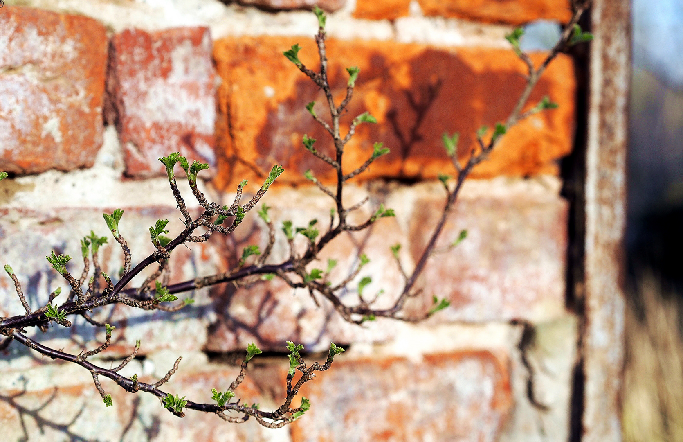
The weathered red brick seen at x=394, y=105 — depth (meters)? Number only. 0.45
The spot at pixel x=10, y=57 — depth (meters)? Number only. 0.37
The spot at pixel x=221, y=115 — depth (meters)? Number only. 0.43
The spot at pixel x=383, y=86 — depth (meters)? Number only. 0.45
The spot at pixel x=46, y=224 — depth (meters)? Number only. 0.39
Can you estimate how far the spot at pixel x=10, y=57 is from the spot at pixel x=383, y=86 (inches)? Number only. 9
